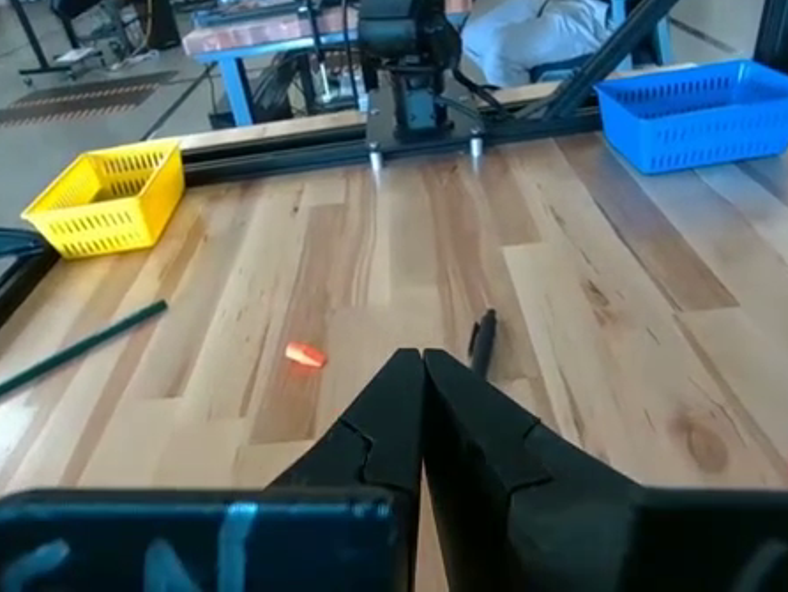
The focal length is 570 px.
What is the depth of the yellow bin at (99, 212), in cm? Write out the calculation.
True span ≈ 15.0 cm
Opposite edges: (21, 215), (182, 188)
Span in pixels = √((182 - 21)² + (215 - 188)²) = 163 px
Distance = focal length · true span / span in pixels = 570 · 15.0 / 163 = 52.5 cm
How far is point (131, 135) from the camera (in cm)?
348.0
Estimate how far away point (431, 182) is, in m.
0.566
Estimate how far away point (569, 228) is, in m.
0.460
